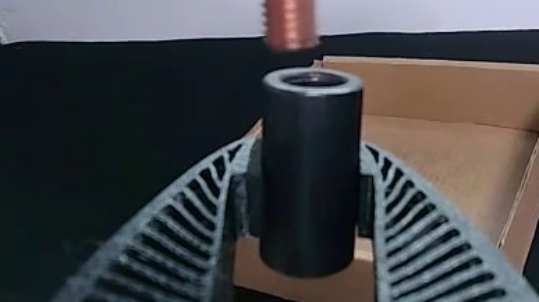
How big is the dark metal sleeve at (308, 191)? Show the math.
True size ≈ 4.0 cm
Endpoints: (306, 276), (313, 70)
Size in pixels = √((313 − 306)² + (276 − 70)²) = 206 px
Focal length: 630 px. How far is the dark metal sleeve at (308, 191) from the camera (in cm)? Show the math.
Distance = focal length × true size ÷ size in pixels = 630 × 4.0 ÷ 206 = 12.2 cm
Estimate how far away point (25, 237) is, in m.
0.392
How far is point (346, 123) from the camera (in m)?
0.118
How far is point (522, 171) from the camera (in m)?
0.373
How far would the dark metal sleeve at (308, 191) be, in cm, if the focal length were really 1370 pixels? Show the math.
Distance = focal length × true size ÷ size in pixels = 1370 × 4.0 ÷ 206 = 26.6 cm
